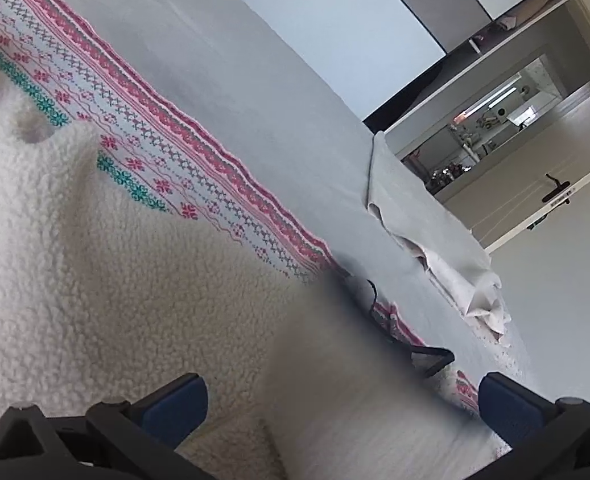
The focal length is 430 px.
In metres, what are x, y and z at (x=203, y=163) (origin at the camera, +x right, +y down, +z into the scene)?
(-0.086, -0.072, 0.386)

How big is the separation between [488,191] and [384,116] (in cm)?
85.2

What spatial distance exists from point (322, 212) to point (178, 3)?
0.482 meters

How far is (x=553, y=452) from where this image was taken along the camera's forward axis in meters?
0.063

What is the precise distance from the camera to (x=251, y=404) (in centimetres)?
22.3

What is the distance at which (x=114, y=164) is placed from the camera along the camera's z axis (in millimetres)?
288

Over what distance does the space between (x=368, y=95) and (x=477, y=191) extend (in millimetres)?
1003

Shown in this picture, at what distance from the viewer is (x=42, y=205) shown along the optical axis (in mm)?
164

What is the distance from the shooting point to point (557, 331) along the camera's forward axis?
1.495 metres

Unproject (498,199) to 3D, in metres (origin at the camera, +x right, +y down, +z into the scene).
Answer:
(1.145, -0.251, 2.195)

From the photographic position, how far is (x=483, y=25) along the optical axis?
1.665m

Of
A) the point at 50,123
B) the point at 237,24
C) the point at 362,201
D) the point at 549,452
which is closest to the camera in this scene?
the point at 549,452

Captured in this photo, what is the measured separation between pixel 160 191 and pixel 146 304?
4.69 inches

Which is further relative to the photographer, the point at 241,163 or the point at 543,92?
the point at 543,92

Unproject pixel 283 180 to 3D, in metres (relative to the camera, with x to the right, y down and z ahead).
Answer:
(-0.015, -0.071, 0.502)

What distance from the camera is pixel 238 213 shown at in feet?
1.235

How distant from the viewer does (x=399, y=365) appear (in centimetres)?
36.6

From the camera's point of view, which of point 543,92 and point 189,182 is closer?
point 189,182

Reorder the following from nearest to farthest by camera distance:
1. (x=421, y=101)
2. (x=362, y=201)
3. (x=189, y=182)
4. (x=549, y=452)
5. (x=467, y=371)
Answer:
(x=549, y=452) → (x=189, y=182) → (x=467, y=371) → (x=362, y=201) → (x=421, y=101)

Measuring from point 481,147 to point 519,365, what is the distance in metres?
3.783

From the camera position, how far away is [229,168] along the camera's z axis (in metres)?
0.414

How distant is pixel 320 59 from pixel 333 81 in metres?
0.125

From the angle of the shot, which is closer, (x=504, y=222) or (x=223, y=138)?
(x=223, y=138)
